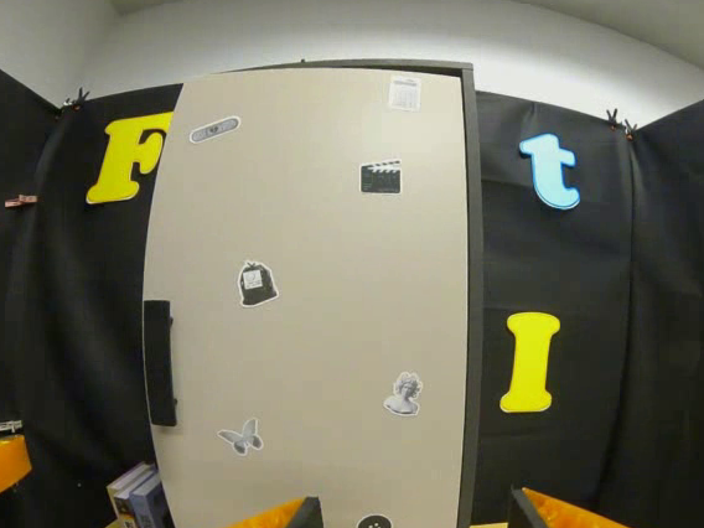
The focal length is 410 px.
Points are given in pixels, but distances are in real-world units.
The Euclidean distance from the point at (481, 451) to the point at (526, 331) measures 16 inches.
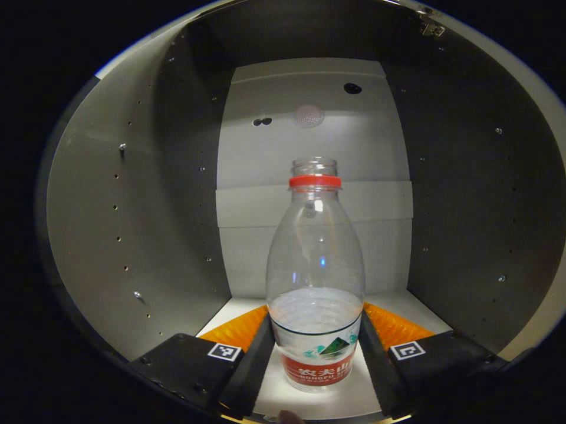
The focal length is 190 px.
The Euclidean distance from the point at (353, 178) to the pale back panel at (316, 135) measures 4 inches.
